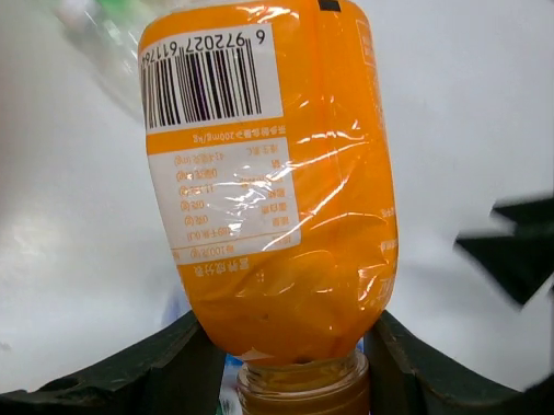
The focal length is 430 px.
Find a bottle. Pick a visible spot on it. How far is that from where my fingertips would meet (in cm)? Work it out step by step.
Where the fingertips would meet: pixel (294, 312), depth ~ 14.9 cm
Bottle: pixel (266, 142), depth ~ 8.9 cm
Forward = object depth - fingertip depth = 8.9 - 14.9 = -6.0 cm
Right of the fingertips ~ -0.3 cm
Down from the fingertips ~ -4.2 cm
Straight-line distance = sqrt(forward**2 + right**2 + down**2) = sqrt((-6.0)**2 + (-0.3)**2 + (-4.2)**2) = 7.3 cm
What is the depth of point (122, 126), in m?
0.374
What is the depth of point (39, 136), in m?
0.343
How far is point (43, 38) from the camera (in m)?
0.348
